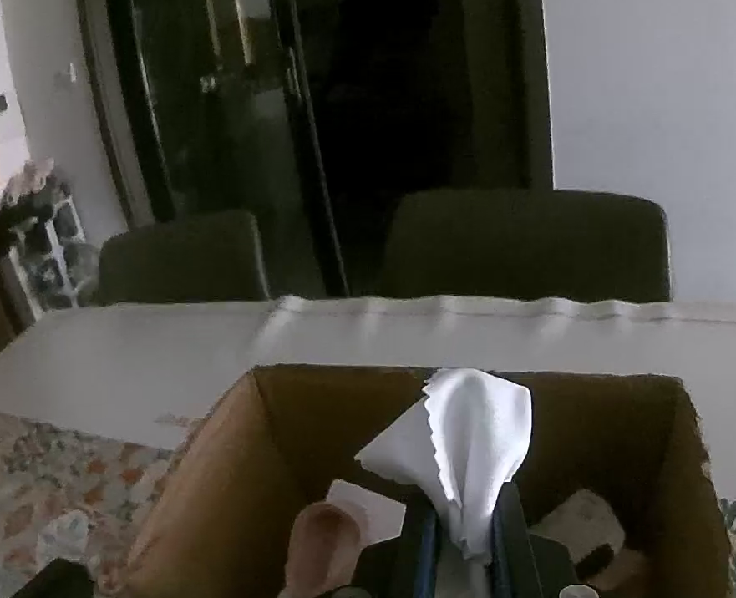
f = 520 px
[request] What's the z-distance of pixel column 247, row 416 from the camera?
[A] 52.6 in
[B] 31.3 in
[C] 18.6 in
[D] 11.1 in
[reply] [D]
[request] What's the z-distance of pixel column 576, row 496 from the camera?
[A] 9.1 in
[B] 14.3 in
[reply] [A]
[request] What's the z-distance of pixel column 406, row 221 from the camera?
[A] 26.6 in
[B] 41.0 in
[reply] [A]
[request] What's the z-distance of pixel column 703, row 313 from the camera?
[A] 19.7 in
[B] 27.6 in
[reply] [A]
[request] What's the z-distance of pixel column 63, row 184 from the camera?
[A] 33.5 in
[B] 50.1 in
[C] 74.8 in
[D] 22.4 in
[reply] [C]
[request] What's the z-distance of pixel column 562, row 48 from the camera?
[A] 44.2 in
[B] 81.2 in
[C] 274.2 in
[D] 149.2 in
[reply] [A]
